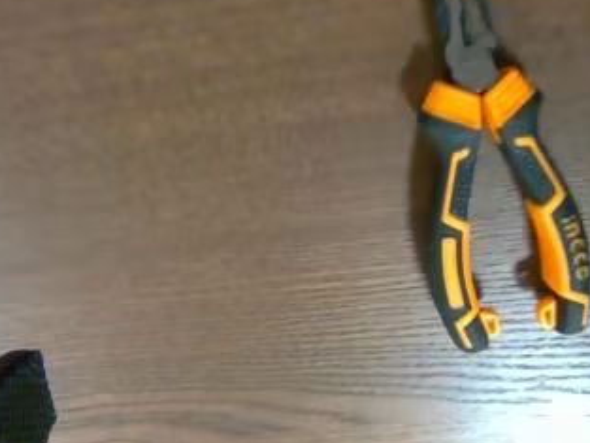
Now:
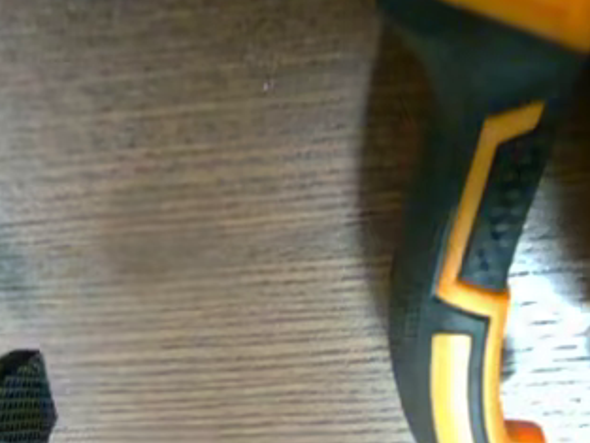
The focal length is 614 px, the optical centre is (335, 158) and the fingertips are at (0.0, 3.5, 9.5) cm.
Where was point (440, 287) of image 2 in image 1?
[442, 217]
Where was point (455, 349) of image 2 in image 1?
[450, 245]
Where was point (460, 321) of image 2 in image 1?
[451, 232]
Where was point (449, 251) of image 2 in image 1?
[445, 201]
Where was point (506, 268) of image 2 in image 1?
[466, 210]
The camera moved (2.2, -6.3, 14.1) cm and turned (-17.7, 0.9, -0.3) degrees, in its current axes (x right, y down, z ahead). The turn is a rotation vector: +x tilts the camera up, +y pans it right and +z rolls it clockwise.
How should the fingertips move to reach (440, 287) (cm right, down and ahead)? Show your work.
Same point in image 1: (442, 217)
Lens distortion: small
Without the rotation = (442, 217) rotated by (17.7, -0.9, 0.3) degrees = (434, 26)
Disparity in y = 26 − 287 = -261 px
Pixels from centre = 26 − 158 = -132 px
Depth = (focal length × move down − pixels from centre × move ahead) / disparity = (614 × (-6.3) − (-132) × 14.1) / (-261) = (-3868.2 − (-1861.2)) / (-261) = -2007 / (-261) = 7.7 cm
Right of the camera = (x − centre x) × depth / focal length = (440 − 335) × 7.7 / 614 = 1.3 cm
Down from the camera = (y − centre y) × depth / focal length = (287 − 158) × 7.7 / 614 = 1.6 cm
Offset = (right, down, depth) − fingertips = (1.3, 1.6, 7.7) − (0.0, 3.5, 9.5) = (1.3, -1.9, -1.8) cm
Between the fingers? no
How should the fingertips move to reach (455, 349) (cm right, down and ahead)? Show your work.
Same point in image 1: (450, 245)
Lens distortion: small
Without the rotation = (450, 245) rotated by (17.7, -0.9, 0.3) degrees = (440, 54)
Disparity in y = 54 − 349 = -295 px
Pixels from centre = 54 − 158 = -104 px
Depth = (focal length × move down − pixels from centre × move ahead) / disparity = (614 × (-6.3) − (-104) × 14.1) / (-295) = (-3868.2 − (-1466.4)) / (-295) = -2401.8 / (-295) = 8.1 cm
Right of the camera = (x − centre x) × depth / focal length = (455 − 335) × 8.1 / 614 = 1.6 cm
Down from the camera = (y − centre y) × depth / focal length = (349 − 158) × 8.1 / 614 = 2.5 cm
Offset = (right, down, depth) − fingertips = (1.6, 2.5, 8.1) − (0.0, 3.5, 9.5) = (1.6, -1.0, -1.4) cm
Between the fingers? maybe
